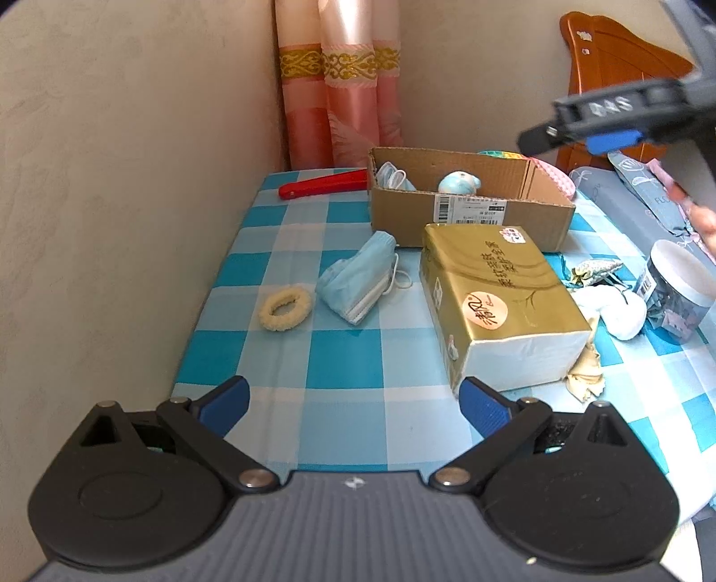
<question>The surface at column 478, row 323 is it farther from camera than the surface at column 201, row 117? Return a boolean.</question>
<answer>false</answer>
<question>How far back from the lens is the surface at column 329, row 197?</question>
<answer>44.7 centimetres</answer>
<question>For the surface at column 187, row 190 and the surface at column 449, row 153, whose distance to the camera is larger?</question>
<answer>the surface at column 449, row 153</answer>
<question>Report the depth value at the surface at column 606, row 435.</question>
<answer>6.9 centimetres</answer>
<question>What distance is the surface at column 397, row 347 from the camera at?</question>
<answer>25.5 centimetres</answer>
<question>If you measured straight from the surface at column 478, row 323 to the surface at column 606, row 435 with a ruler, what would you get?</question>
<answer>12.1 centimetres</answer>
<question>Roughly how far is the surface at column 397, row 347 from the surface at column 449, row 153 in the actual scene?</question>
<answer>27.8 centimetres</answer>
